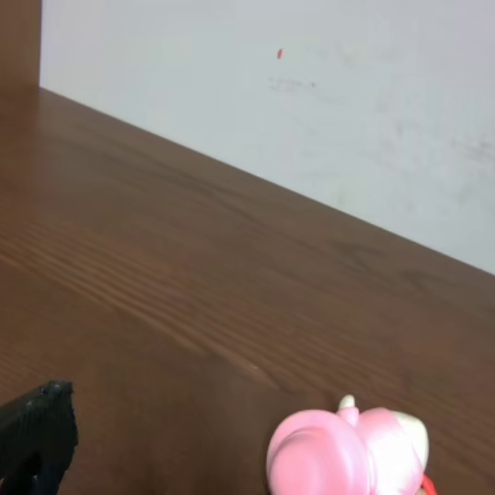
For alignment with the pink toy, what lateral step should the arm take (millimeters)? Just the number. Count right as positive. 34
remaining gripper advance to the pink toy (millimeters)? Just the number. 84
Identify whether the end effector should move up or down in the wrist image to point at the pink toy. down
